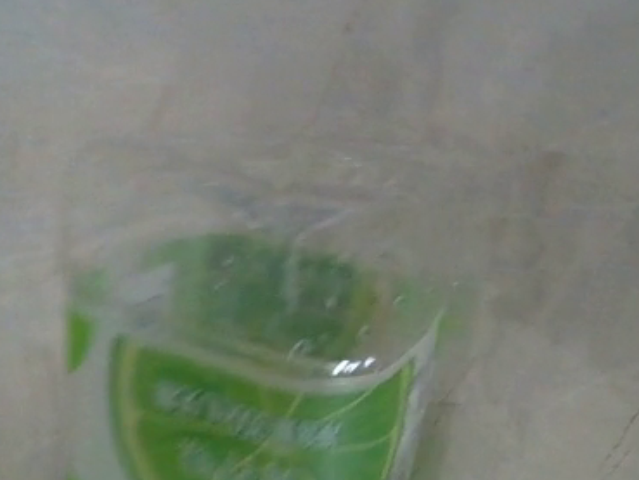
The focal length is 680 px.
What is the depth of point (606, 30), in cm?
11.4
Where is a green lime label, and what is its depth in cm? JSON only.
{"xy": [262, 477], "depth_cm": 9.6}
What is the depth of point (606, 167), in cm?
12.0
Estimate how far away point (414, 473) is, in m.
0.15
